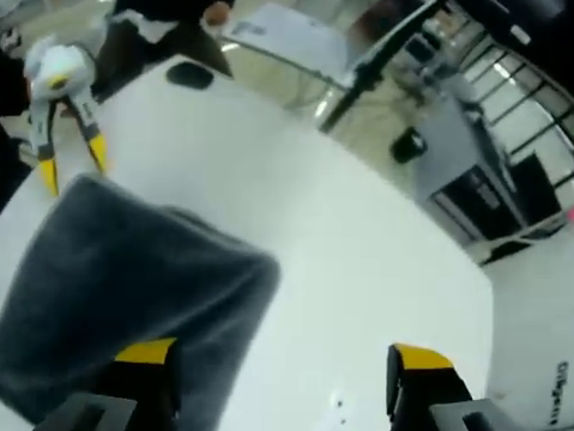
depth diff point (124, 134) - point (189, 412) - 12 centimetres
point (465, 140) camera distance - 168 centimetres
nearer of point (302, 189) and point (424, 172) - point (302, 189)
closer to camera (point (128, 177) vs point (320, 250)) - point (128, 177)
